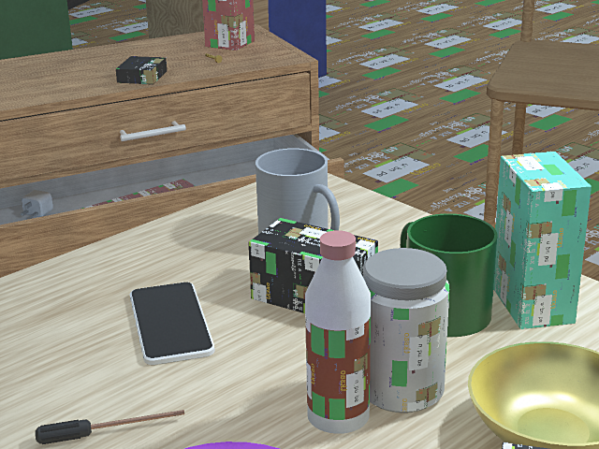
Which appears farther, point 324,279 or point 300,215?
point 300,215

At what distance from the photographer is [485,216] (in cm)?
241.8

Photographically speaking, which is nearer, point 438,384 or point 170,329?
point 438,384

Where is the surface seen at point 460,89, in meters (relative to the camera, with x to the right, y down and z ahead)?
(0.577, -0.486, 3.689)

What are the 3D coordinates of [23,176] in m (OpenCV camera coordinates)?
(-0.473, -0.083, 1.764)

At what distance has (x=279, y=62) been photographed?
1.930m

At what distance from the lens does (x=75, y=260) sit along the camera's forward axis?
1226mm

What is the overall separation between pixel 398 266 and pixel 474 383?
0.124 m

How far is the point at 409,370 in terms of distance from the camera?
3.004 ft

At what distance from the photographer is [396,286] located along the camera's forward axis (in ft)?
2.901

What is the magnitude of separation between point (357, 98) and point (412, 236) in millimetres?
2585

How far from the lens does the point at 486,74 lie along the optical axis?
383.8 cm

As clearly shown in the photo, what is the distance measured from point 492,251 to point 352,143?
2.219m

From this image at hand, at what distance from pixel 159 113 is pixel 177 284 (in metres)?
0.733

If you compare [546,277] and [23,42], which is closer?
[546,277]

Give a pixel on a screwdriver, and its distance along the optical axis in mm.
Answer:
(86, 427), 912 mm

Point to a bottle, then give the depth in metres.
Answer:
(338, 339), 0.874 metres

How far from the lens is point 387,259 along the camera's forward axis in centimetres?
92.6

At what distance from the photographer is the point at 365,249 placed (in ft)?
3.549
